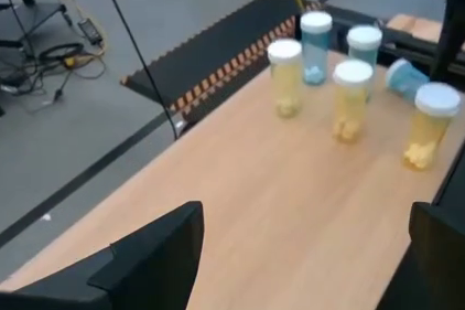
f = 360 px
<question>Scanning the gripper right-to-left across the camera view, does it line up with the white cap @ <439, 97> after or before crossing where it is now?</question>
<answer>before</answer>
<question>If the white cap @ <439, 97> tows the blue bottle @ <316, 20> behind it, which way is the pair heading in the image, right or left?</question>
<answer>right</answer>
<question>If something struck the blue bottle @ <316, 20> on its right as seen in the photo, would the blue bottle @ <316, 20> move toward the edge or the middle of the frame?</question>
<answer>the middle</answer>
